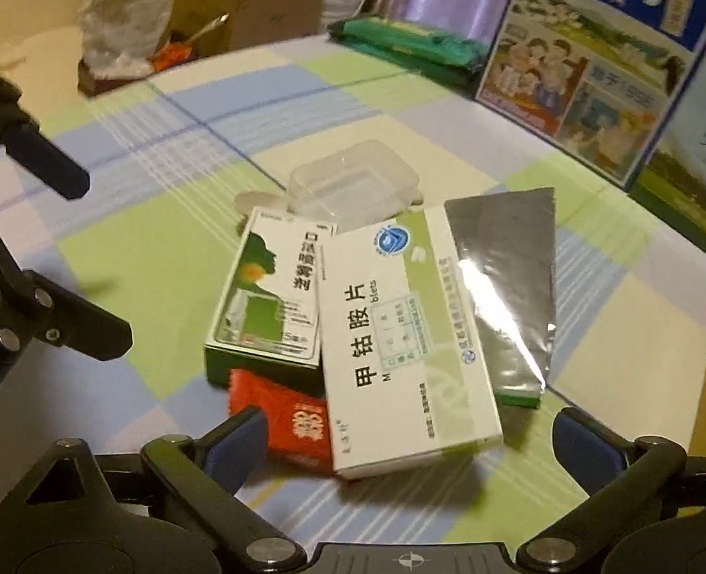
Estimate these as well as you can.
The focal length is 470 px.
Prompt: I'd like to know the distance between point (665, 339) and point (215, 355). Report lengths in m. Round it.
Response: 0.33 m.

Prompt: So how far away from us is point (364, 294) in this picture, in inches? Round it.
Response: 9 in.

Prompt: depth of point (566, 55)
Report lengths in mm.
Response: 453 mm.

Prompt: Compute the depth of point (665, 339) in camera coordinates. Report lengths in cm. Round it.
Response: 32 cm.

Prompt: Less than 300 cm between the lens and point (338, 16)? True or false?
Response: True.

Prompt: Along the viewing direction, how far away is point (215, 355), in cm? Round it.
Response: 22 cm.

